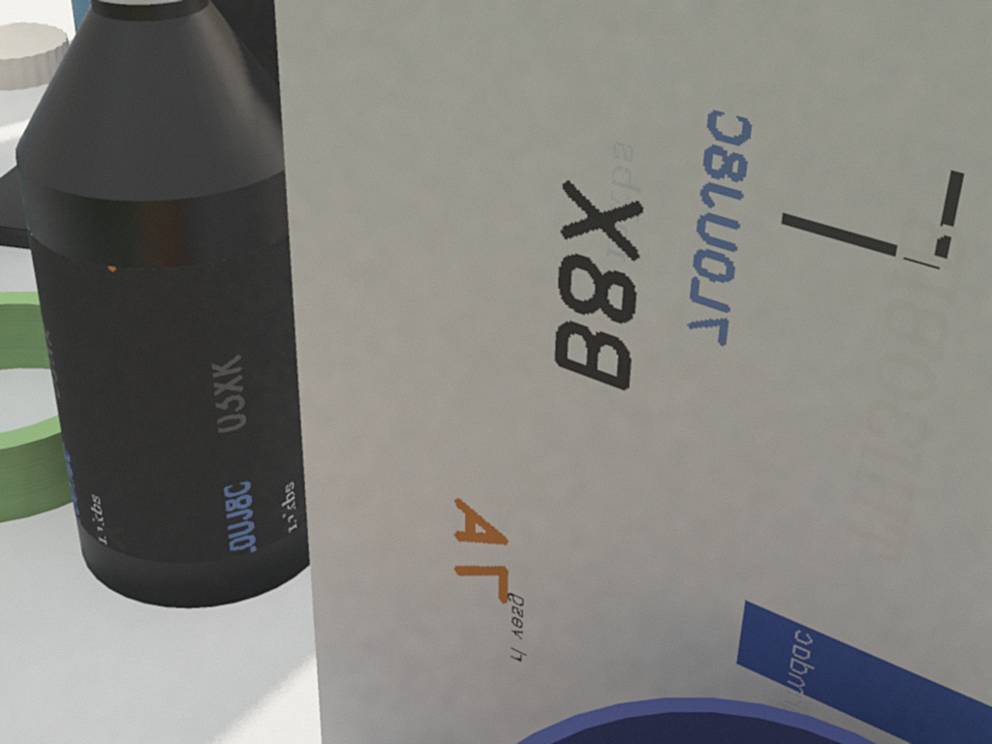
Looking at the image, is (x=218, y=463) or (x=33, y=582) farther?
(x=33, y=582)

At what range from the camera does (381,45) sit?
22.5cm

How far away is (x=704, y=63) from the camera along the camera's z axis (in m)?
0.193

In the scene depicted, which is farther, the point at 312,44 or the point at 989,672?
the point at 312,44

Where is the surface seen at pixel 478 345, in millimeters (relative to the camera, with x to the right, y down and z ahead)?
(-3, -4, 241)

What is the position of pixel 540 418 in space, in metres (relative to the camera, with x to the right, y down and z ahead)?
(0.007, 0.008, 0.239)

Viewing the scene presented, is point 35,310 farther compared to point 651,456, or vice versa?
point 35,310

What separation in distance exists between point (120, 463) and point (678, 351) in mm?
180

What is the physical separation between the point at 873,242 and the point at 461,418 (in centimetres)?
8.6

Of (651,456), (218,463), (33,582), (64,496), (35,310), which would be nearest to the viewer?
(651,456)

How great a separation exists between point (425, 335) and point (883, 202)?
88 millimetres

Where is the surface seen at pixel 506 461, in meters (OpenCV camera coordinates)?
(0.002, 0.015, 0.249)

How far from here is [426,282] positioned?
0.792 feet

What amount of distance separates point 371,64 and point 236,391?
0.132 m

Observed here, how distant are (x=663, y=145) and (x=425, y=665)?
12.9 centimetres

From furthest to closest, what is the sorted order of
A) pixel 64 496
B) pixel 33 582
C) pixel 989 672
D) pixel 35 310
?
1. pixel 35 310
2. pixel 64 496
3. pixel 33 582
4. pixel 989 672

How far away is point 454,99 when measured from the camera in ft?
0.725

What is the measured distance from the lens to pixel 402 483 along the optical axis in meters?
0.267

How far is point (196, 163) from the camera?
1.028ft

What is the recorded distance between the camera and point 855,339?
19.8cm

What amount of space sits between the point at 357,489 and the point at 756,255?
105 millimetres

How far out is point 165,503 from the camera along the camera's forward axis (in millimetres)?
353

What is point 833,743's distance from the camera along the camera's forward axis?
20.6 cm
